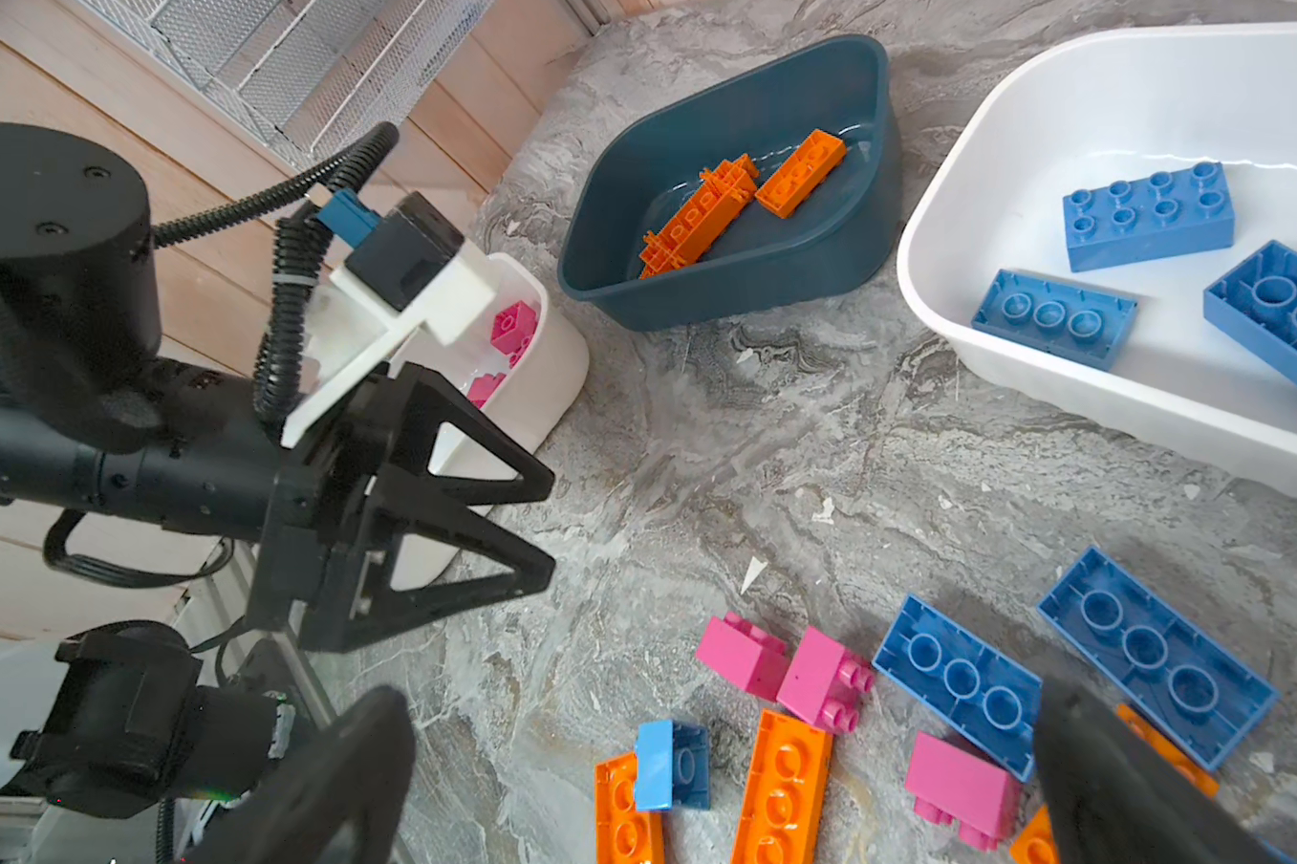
Does the stray blue brick at pixel <1203, 696> fit in 4.9 centimetres of space side to side? Answer yes or no.

yes

What's the distance between the stray blue brick at pixel <1203, 696> and the small blue brick at pixel <1057, 318>, in cm? Roughly is fine. Write numbers in words.

fifteen centimetres

